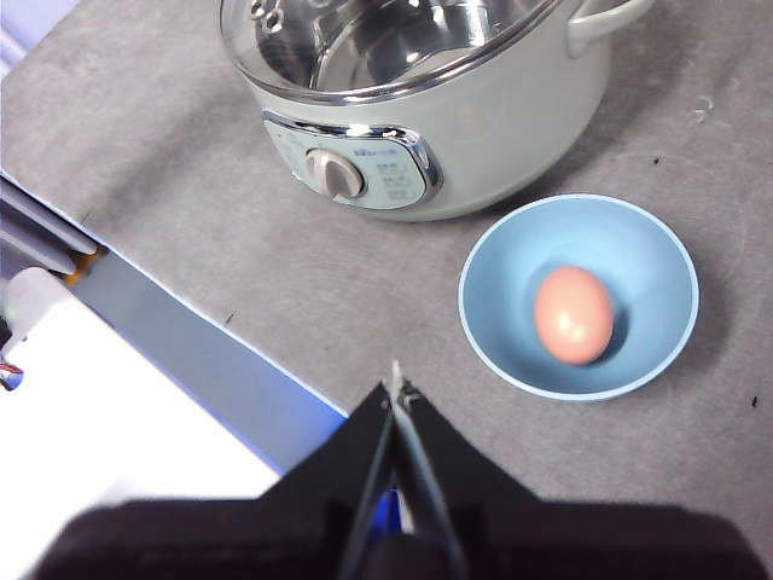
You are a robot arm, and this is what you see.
Tell me how far it is between the egg located at <573, 305> and the blue plate located at <608, 236>. I need it in inches.
2.0 in
How broad is the egg, in inches?
1.7 in
Need depth of the egg from the camera. I need it in inches.
11.9 in
